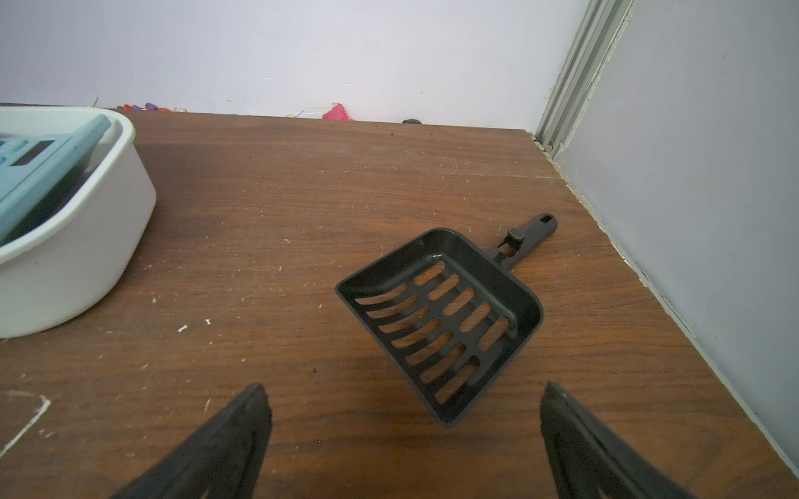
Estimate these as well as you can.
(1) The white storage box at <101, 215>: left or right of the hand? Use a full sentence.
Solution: To bring the tool in line with the white storage box at <101, 215>, nudge it left.
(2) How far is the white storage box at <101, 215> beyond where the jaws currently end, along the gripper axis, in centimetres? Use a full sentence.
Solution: In the gripper's forward direction, the gap from the tips to the white storage box at <101, 215> measures 9.6 centimetres.
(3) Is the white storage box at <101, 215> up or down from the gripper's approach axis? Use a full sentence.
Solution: For pointing at the white storage box at <101, 215>, the required vertical shift in the end effector's frame is up.
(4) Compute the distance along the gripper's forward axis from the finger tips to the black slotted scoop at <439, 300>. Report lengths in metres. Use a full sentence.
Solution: The forward distance from the fingertips along the tool axis to the black slotted scoop at <439, 300> is 0.109 metres.
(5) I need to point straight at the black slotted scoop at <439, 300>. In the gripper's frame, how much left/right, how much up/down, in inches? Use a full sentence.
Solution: The alignment correction needed for the black slotted scoop at <439, 300> in the gripper's own frame is 1.1 inches to the right and 1.7 inches down.
